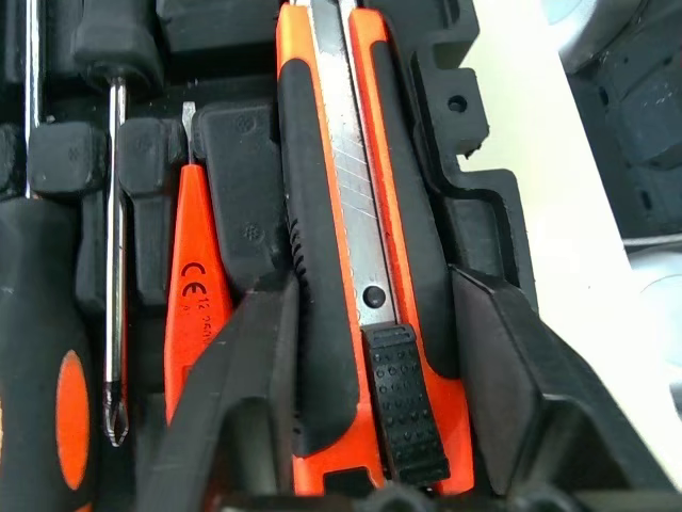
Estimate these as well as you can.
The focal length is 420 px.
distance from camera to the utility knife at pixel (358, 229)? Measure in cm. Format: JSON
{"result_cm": 10.2}
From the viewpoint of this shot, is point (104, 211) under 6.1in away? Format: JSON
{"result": true}
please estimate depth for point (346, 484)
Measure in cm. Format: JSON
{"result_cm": 8.6}
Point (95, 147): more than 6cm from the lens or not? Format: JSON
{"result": true}
